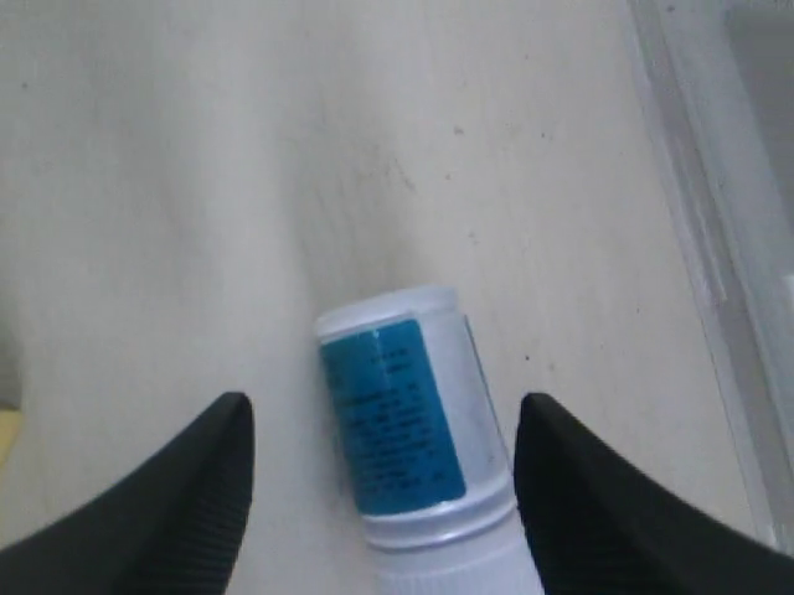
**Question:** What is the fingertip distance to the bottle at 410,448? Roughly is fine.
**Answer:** 0.01 meters, roughly.

